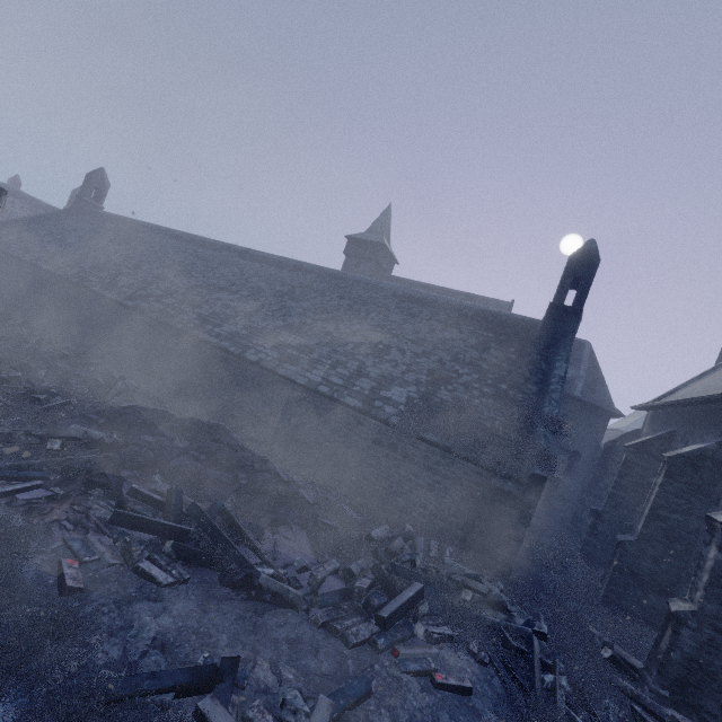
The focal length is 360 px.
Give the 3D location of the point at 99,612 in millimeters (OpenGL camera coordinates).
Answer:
(-3394, -3262, -4691)

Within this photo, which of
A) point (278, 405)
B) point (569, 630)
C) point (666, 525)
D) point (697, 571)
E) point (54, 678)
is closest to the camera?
point (54, 678)

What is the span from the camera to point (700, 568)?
6961 millimetres

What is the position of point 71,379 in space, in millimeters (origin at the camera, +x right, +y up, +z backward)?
(-9825, -632, -12258)

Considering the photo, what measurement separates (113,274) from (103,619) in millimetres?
22574

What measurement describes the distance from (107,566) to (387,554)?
5246mm

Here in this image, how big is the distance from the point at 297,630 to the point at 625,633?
27.0 ft

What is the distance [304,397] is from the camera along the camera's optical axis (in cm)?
1359

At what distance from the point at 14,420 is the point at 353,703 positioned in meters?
9.29

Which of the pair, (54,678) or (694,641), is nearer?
(54,678)

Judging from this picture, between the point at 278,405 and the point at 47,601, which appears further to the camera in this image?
the point at 278,405

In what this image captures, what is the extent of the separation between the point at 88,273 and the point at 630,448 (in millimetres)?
29776

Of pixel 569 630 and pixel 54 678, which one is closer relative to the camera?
pixel 54 678

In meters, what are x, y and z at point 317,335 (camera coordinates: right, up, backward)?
(-1.93, 1.13, -16.05)

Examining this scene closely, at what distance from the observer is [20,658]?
141 inches

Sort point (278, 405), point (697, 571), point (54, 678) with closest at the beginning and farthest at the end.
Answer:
point (54, 678)
point (697, 571)
point (278, 405)

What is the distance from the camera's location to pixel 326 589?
6570 mm

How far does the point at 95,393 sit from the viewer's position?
11.6 metres

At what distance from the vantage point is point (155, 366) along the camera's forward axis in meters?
17.3

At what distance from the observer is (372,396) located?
1288 centimetres

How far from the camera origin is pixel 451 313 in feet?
57.1

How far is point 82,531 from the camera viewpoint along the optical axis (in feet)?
19.4

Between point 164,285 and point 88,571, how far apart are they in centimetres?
1851
